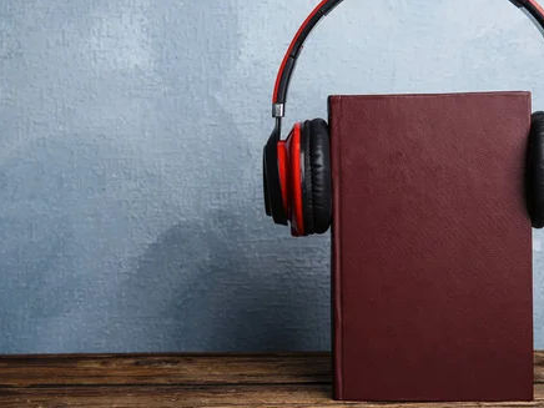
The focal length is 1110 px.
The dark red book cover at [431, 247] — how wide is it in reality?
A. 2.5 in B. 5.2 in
B. 5.2 in

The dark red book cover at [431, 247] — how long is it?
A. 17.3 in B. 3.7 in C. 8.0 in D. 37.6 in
C. 8.0 in

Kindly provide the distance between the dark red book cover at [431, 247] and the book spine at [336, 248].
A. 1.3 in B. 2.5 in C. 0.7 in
B. 2.5 in

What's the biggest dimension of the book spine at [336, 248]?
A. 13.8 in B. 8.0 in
B. 8.0 in

